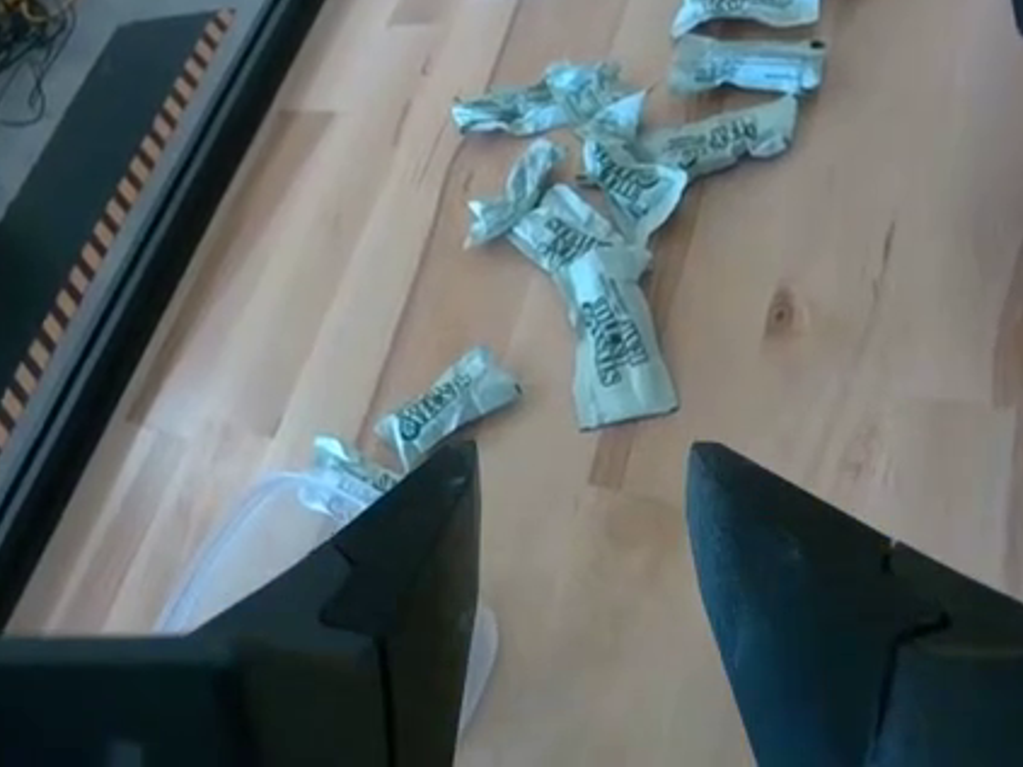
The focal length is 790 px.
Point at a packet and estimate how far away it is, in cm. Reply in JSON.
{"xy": [472, 390], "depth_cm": 26.9}
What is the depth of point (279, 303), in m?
0.341
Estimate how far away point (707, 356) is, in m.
0.253
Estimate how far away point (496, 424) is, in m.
0.273
